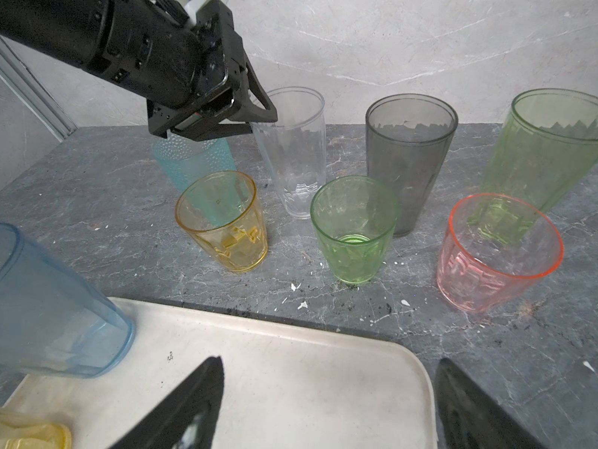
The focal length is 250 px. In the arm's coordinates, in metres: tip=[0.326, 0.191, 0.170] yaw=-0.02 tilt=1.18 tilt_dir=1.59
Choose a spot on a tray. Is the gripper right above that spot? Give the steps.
Tray: pixel (318, 388)
Spot straight below the gripper: (341, 417)
Error right in the picture ~ -0.020 m
Error up in the picture ~ 0.020 m
Picture right, in the arm's axes = (cos(yaw), sin(yaw)) = (cos(-0.02), sin(-0.02)) = (1.000, -0.020)
Picture up, in the arm's axes = (-sin(yaw), cos(yaw)) = (0.020, 1.000)
Move = error right * picture right + error up * picture up = -0.020 * (1.000, -0.020) + 0.020 * (0.020, 1.000) = (-0.020, 0.020) m
Target = tip + move = (0.326, 0.191) + (-0.020, 0.020) = (0.306, 0.211) m
Distance to move = sqrt((-0.020)**2 + 0.020**2) = 0.028 m
Lined up (within 0.02 m)? 0.028 >= 0.02, so no
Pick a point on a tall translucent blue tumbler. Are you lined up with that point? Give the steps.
Tall translucent blue tumbler: pixel (56, 329)
Spot straight below the gripper: (341, 417)
Error right in the picture ~ -0.216 m
Error up in the picture ~ 0.047 m
Picture right, in the arm's axes = (cos(yaw), sin(yaw)) = (cos(-0.02), sin(-0.02)) = (1.000, -0.020)
Picture up, in the arm's axes = (-sin(yaw), cos(yaw)) = (0.020, 1.000)
Move = error right * picture right + error up * picture up = -0.216 * (1.000, -0.020) + 0.047 * (0.020, 1.000) = (-0.215, 0.051) m
Target = tip + move = (0.326, 0.191) + (-0.215, 0.051) = (0.111, 0.242) m
Distance to move = sqrt((-0.215)**2 + 0.051**2) = 0.221 m
Lined up (within 0.02 m)? 0.221 >= 0.02, so no
